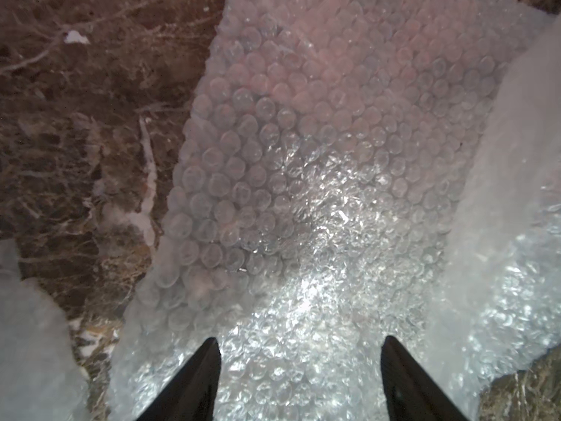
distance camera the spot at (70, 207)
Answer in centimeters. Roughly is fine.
13
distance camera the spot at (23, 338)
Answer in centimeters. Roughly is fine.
13
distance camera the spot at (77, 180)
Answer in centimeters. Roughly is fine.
12
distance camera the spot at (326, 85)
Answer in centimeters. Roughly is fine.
14
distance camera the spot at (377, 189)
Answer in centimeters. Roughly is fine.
15
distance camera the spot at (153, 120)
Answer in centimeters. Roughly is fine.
13
